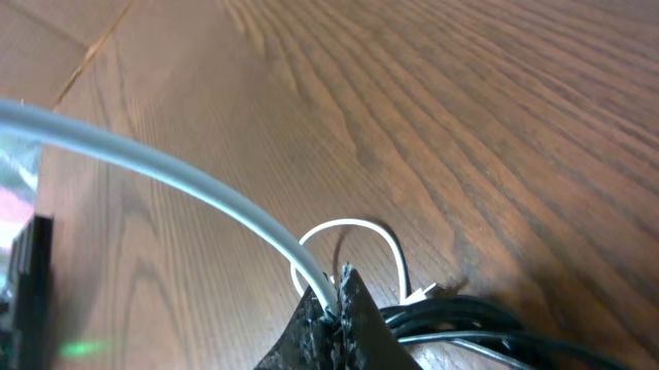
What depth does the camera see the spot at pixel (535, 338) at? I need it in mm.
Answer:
120 mm
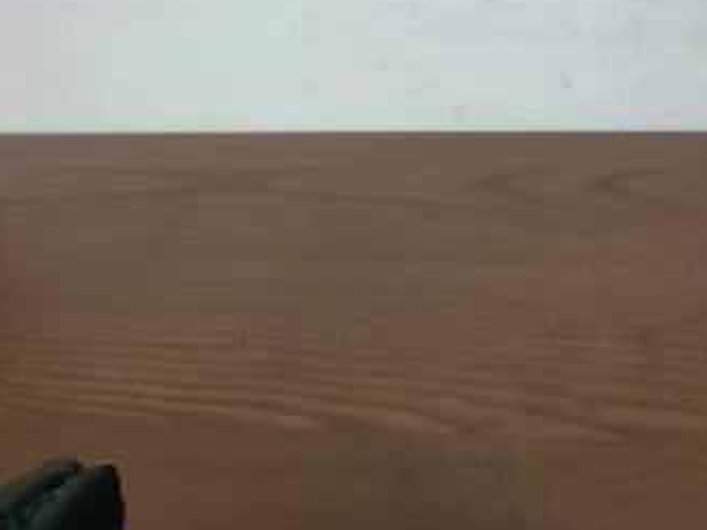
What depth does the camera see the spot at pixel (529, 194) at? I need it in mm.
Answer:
503 mm
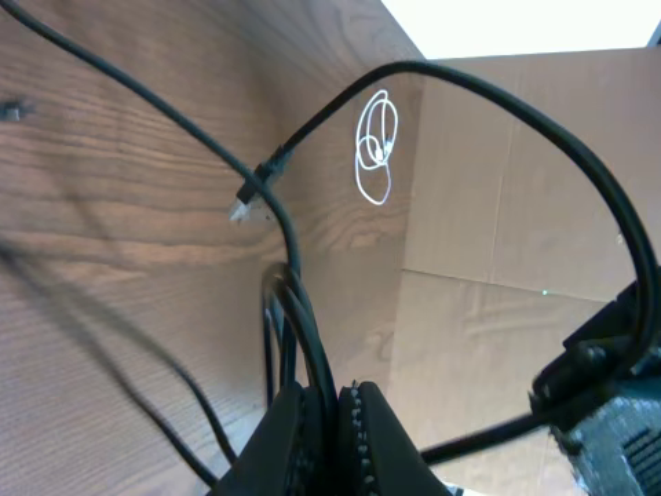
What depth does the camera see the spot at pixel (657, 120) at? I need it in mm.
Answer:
694 mm
